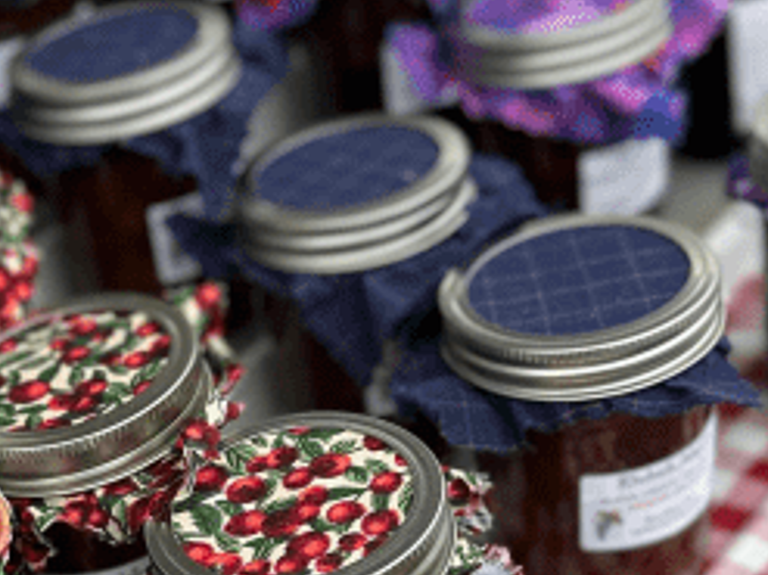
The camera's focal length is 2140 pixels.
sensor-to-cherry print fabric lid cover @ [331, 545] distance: 0.48 meters
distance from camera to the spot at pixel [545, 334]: 0.54 meters
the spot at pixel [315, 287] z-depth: 0.59 meters
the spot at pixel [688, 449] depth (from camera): 0.55 meters
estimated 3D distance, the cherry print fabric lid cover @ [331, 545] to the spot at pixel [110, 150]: 0.19 meters
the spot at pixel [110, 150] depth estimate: 0.63 meters
